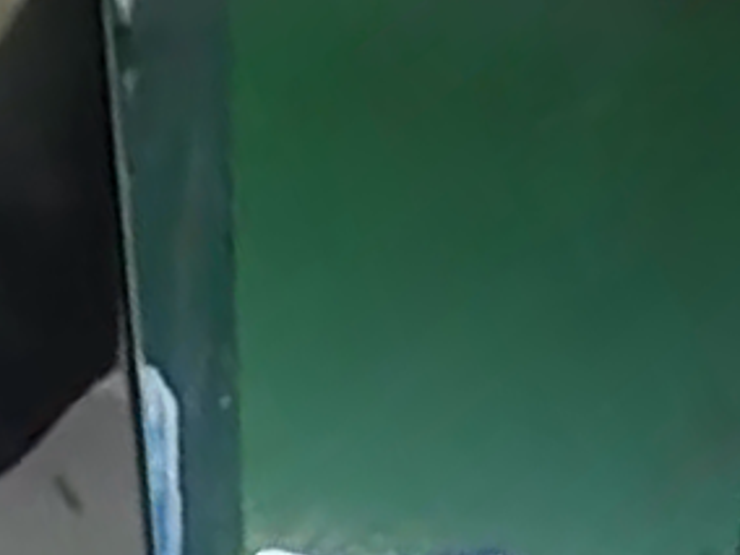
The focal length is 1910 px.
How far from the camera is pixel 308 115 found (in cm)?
145.4

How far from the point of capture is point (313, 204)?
1458 mm

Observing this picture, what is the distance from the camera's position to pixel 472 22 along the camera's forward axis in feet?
4.454

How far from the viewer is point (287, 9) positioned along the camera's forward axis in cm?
143.9

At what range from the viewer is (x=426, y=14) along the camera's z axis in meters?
1.382

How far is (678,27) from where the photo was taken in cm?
125.9

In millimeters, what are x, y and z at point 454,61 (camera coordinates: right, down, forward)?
(61, -154, 1373)

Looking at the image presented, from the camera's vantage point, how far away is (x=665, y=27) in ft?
4.144

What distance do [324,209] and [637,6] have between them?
308 mm

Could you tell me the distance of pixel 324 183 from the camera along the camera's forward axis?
144.1 centimetres

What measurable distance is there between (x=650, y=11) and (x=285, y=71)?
307mm

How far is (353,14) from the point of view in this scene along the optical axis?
4.645ft

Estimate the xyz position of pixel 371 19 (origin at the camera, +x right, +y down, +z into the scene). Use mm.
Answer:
(2, -187, 1409)

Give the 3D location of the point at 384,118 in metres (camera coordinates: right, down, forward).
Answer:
(0.011, -0.116, 1.415)

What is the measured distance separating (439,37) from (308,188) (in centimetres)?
16.1
